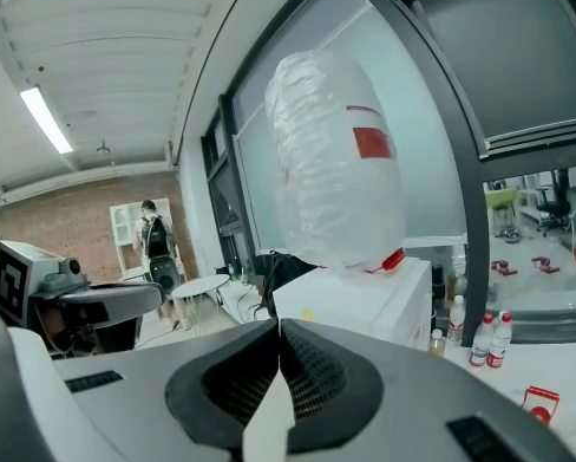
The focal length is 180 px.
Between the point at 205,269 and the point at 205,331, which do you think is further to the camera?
the point at 205,269

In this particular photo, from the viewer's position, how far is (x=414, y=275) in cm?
33.7

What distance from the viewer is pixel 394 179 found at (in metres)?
0.31

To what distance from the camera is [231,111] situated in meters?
1.88

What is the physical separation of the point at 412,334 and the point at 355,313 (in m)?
0.16

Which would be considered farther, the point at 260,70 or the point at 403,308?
the point at 260,70

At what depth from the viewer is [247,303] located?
164.5cm

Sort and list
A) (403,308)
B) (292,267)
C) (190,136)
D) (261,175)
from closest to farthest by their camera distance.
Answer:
(403,308) < (292,267) < (261,175) < (190,136)

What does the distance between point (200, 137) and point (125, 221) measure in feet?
6.83

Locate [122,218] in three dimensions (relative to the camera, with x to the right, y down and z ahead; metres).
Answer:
(-3.064, -0.244, 2.541)

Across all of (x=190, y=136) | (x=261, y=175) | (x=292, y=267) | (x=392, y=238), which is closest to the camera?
(x=392, y=238)

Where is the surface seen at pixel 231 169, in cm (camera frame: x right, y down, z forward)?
(-62.5, -69.2, 188.2)

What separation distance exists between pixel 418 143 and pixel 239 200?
1.68 meters

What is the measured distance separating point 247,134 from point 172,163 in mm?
2608

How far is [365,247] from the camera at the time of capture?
0.30m

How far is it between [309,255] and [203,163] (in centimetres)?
298.1

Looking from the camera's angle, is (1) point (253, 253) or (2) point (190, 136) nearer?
(1) point (253, 253)

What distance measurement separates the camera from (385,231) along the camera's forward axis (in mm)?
306

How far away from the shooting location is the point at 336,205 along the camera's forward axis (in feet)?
0.97

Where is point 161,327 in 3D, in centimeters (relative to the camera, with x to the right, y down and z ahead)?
(-185.1, 143.7, 207.4)

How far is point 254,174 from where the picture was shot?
1.74 meters

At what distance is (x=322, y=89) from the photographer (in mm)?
280

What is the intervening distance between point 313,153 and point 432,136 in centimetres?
68.1
